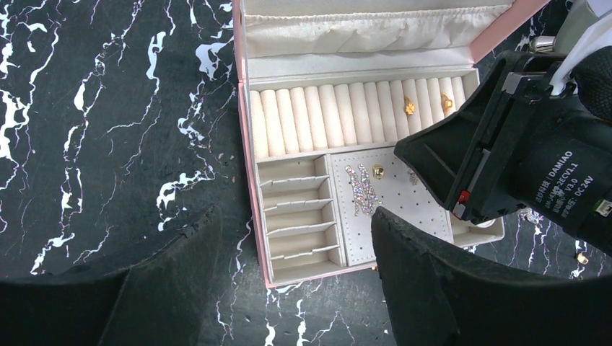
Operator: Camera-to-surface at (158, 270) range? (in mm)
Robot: 84mm.
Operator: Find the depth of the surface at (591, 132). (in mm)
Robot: 143mm.
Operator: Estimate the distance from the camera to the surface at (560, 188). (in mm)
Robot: 147mm.
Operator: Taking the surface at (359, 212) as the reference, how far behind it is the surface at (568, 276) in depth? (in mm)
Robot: 134mm.
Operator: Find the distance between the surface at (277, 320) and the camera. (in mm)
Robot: 328mm.
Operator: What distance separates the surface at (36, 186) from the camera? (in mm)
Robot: 292mm.
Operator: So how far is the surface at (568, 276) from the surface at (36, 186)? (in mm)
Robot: 623mm.
